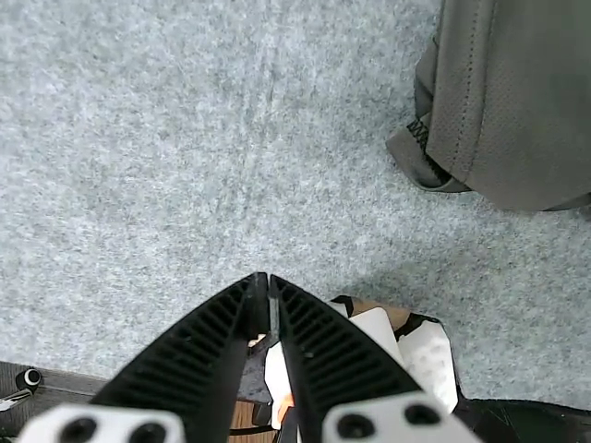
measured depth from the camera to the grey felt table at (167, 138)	7.3 in.
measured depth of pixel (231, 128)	7.2 in.
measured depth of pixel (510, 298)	8.7 in.
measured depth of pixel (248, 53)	6.7 in.
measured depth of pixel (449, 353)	8.8 in.
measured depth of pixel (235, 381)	4.3 in.
